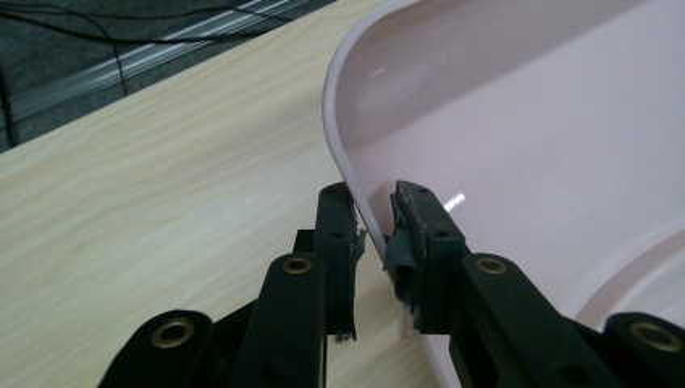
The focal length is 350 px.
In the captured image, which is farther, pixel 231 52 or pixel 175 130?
pixel 231 52

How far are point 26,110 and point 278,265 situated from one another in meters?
1.285

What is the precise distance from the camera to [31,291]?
0.818ft

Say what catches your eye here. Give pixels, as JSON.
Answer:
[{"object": "lid", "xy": [524, 146]}]

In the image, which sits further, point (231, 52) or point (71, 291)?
point (231, 52)

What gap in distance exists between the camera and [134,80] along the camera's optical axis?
1014 mm

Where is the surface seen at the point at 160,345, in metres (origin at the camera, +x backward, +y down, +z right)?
(-0.056, 0.024, -0.029)

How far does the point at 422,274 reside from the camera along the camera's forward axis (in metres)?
0.081

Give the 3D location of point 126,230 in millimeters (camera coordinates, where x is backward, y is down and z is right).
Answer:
(-262, 27, -162)

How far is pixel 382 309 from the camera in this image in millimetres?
250

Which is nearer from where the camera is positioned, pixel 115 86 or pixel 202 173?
pixel 202 173

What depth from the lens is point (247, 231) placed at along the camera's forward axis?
10.38 inches

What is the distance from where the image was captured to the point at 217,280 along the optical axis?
253 millimetres

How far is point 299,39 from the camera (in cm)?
31.3

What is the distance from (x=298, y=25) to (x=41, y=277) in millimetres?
286

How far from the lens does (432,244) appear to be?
0.261 ft

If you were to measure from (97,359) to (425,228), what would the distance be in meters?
0.264

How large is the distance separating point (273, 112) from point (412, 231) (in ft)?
0.753
